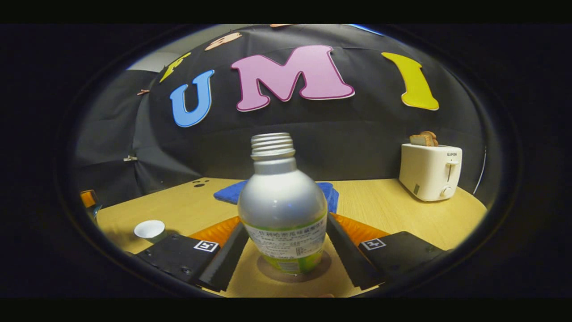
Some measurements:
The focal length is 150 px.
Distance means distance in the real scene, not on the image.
the spot at (331, 224) → the spot at (219, 200) length	39.3 centimetres.
camera range to the spot at (331, 224)	12.7 centimetres.
range to the spot at (227, 262)	6.9 centimetres.
the spot at (283, 66) camera range	33.4 centimetres.
